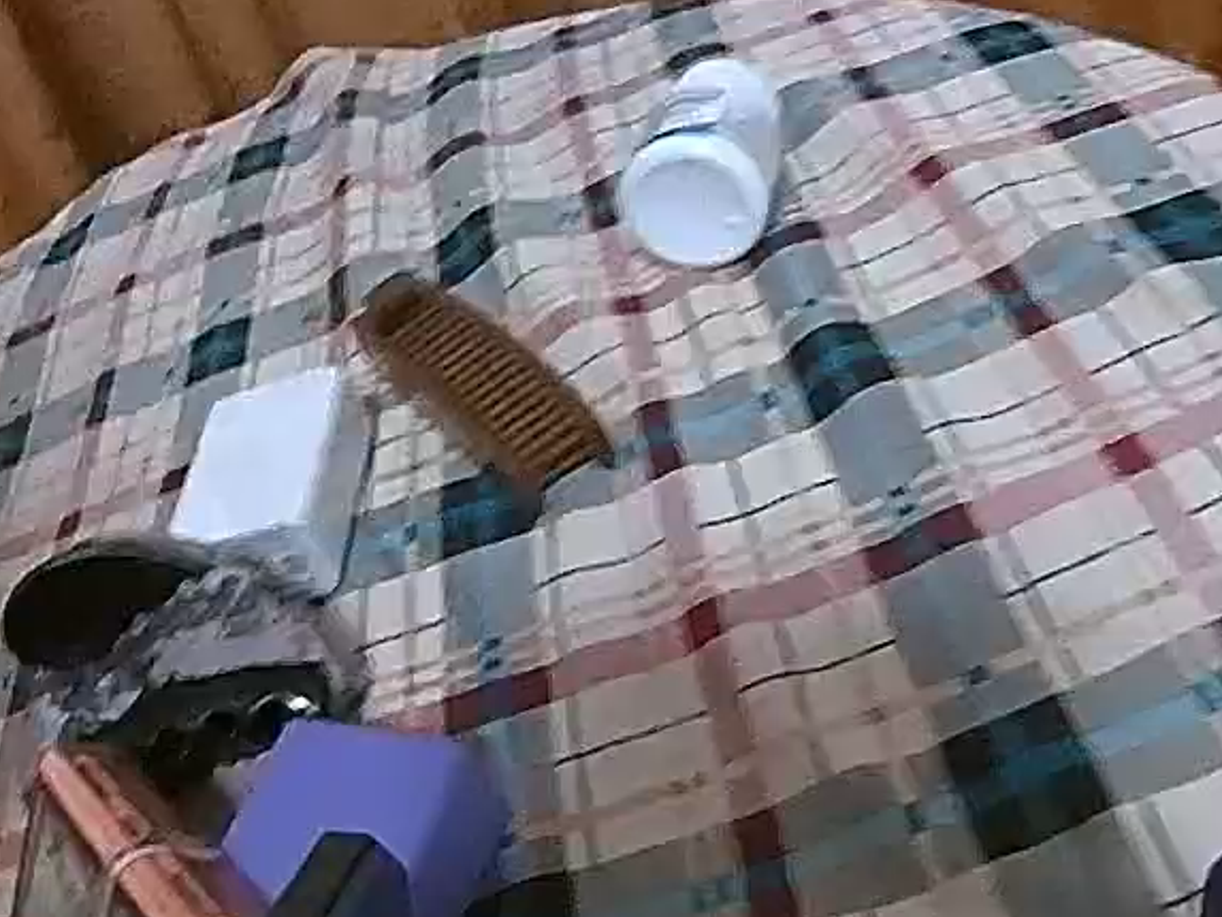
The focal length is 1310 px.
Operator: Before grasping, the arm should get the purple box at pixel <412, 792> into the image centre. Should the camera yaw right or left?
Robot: Left.
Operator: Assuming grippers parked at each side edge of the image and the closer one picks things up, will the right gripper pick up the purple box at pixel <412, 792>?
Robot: No.
